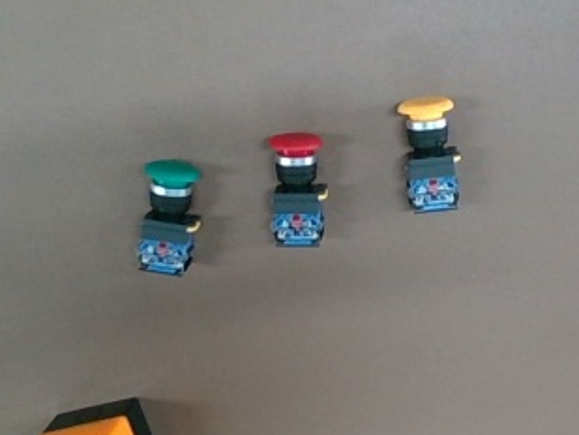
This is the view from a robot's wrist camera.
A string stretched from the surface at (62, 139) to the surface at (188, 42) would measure 11.7 centimeters.
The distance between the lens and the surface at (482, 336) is 56.2 centimeters.
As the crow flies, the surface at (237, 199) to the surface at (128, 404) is 19.3 centimeters.
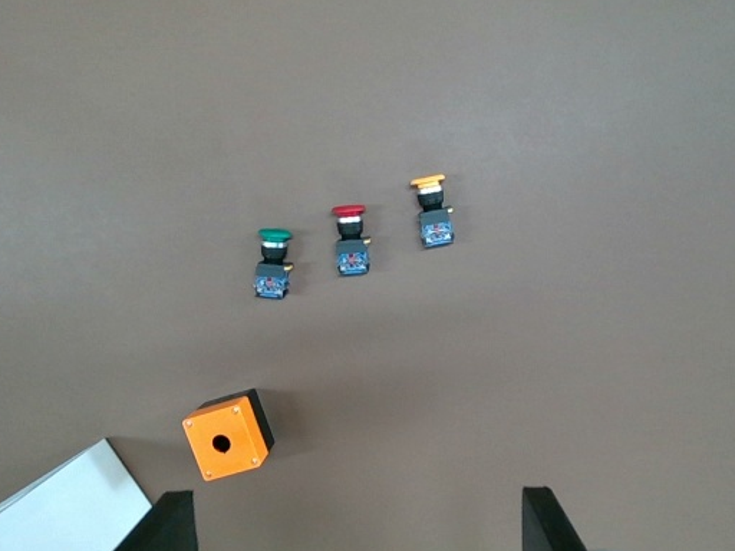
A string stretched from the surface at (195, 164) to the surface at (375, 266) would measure 24.2 centimeters.
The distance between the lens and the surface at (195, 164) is 66.6 centimeters.
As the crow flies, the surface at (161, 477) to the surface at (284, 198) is 39.4 centimeters.
